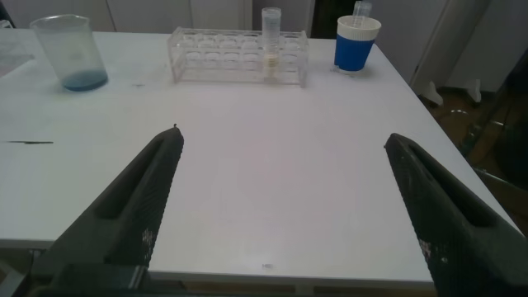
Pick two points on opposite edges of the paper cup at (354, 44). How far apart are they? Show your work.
Physical span ≈ 6.2 cm
Edges: (336, 43), (371, 46)
Span in the image = √((371 − 336)² + (46 − 43)²) = 35 px
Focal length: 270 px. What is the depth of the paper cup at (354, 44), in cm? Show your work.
Distance from the camera = focal length × physical span ÷ span in the image = 270 × 6.2 ÷ 35 = 47.8 cm
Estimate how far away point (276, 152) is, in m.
0.35
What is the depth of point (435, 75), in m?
1.68
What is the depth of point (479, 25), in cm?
156.7
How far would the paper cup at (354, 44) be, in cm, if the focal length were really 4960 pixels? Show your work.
Distance from the camera = focal length × physical span ÷ span in the image = 4960 × 6.2 ÷ 35 = 878.6 cm
